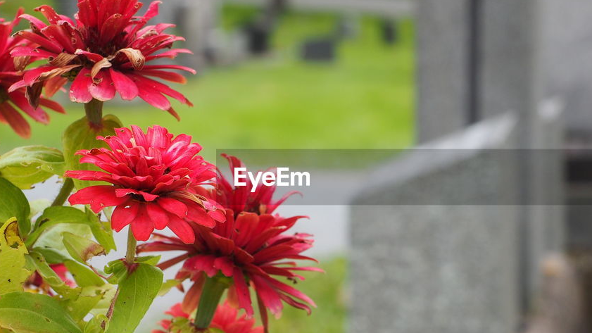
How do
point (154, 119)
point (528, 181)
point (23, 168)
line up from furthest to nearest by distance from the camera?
point (154, 119), point (528, 181), point (23, 168)

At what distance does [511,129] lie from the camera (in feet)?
10.1

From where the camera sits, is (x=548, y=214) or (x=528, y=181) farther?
(x=548, y=214)

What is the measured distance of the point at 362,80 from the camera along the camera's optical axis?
16450 millimetres

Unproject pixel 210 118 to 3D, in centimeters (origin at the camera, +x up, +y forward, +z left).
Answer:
(58, 1240, 103)

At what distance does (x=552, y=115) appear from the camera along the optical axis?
4.57 m

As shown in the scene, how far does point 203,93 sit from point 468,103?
36.3ft

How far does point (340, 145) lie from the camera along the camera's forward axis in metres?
11.1

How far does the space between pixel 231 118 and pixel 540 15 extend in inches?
341

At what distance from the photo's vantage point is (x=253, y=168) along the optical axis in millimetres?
6101

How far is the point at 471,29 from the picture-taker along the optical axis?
3844 millimetres

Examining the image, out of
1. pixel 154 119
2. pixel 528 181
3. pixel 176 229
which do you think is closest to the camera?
pixel 176 229

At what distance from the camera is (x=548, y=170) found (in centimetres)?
437

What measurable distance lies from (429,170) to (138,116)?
32.3 ft

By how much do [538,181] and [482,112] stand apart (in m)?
0.40

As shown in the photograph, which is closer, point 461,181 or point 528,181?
point 461,181

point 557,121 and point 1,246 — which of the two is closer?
point 1,246

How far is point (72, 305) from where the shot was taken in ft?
2.74

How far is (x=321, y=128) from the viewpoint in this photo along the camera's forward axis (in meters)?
12.0

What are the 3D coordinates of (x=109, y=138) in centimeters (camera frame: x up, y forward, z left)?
(2, 76, 14)

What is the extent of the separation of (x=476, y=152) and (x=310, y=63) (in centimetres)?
1615

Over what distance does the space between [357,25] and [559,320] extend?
2053cm

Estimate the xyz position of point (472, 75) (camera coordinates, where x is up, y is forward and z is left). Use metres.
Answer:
(0.35, 3.87, -0.68)
